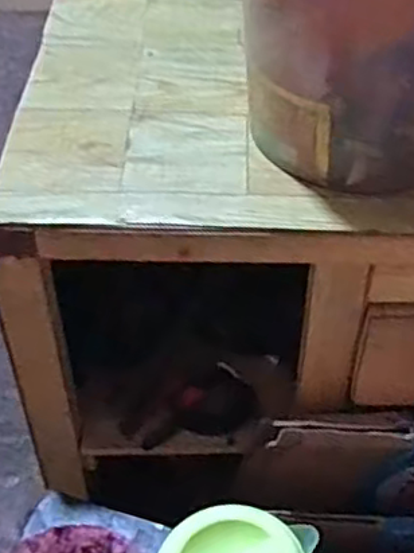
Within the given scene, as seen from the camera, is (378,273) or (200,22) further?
(200,22)

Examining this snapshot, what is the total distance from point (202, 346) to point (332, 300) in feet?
0.762

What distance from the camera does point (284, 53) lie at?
0.646 m

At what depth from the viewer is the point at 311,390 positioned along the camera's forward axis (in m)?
0.810

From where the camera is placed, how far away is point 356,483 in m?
0.867

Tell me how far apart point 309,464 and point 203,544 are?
0.287 m

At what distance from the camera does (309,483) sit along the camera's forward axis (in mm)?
858

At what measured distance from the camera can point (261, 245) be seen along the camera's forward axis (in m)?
0.686

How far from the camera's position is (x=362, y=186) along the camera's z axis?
0.701 metres

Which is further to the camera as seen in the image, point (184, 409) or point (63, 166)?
point (184, 409)

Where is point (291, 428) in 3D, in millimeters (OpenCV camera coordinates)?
(79, 142, 741)

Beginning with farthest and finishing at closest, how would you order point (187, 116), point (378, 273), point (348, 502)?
point (348, 502) → point (187, 116) → point (378, 273)

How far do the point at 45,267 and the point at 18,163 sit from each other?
95 millimetres

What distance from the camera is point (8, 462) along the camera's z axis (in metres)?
1.606

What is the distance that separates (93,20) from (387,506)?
2.095 feet

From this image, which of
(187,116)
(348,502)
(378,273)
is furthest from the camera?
(348,502)

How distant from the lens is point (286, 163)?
72.3 cm

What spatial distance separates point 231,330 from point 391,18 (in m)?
0.422

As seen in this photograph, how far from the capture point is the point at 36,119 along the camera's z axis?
30.55 inches

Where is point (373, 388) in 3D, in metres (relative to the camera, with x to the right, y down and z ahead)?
(0.170, 0.114, 0.800)

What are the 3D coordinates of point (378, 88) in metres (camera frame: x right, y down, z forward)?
(0.144, -0.158, 0.656)

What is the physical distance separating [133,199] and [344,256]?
18.9 centimetres
